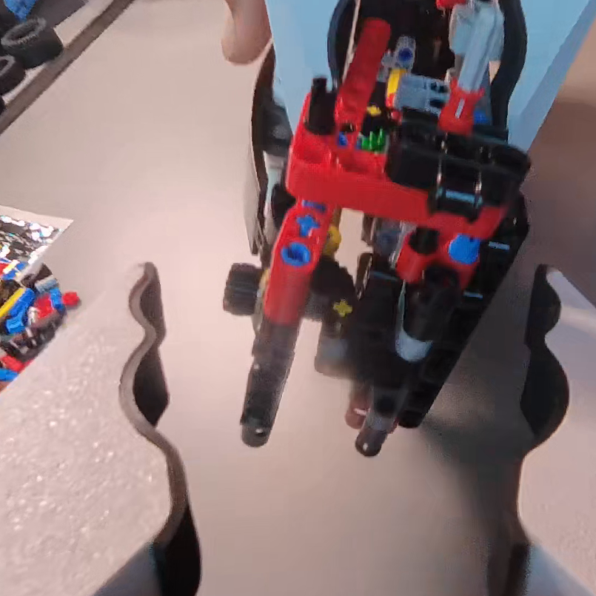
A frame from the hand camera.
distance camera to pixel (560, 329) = 10.3 centimeters
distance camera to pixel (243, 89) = 39.1 centimeters
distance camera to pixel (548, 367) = 9.6 centimeters
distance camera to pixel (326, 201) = 10.6 centimeters
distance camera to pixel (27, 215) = 37.2 centimeters
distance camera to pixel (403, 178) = 10.1 centimeters
